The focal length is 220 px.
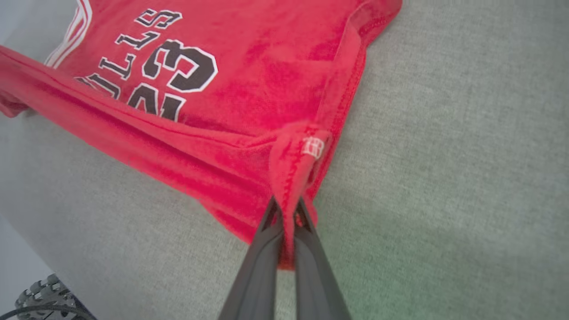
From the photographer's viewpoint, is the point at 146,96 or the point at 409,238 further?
the point at 146,96

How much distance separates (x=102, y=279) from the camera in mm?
186

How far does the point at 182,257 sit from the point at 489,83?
24.2 cm

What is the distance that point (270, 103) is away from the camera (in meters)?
0.161

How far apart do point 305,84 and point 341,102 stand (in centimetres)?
3.1

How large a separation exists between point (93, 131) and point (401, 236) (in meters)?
0.261

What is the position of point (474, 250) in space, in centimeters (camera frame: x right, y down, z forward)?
(10.5, 4.0, 11.6)

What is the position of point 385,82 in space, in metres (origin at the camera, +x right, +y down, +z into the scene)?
(0.071, -0.065, 0.150)

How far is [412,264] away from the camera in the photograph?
0.401ft

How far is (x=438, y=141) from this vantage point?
0.133 m

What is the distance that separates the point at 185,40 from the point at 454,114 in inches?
8.96

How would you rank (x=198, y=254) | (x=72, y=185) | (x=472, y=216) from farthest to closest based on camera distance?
1. (x=72, y=185)
2. (x=198, y=254)
3. (x=472, y=216)

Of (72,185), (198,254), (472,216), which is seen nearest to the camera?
(472,216)

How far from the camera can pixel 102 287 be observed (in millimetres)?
185

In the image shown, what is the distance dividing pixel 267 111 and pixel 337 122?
5.2 cm

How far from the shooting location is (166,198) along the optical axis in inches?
6.88

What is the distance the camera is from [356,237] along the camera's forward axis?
0.133 metres

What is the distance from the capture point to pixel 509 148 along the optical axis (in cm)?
12.3

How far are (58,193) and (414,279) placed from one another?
1.074ft

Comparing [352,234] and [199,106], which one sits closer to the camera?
[352,234]

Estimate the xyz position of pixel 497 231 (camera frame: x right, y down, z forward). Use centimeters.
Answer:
(11.8, 3.0, 11.5)

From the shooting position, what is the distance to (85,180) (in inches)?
8.21

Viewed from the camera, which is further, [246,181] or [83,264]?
[83,264]
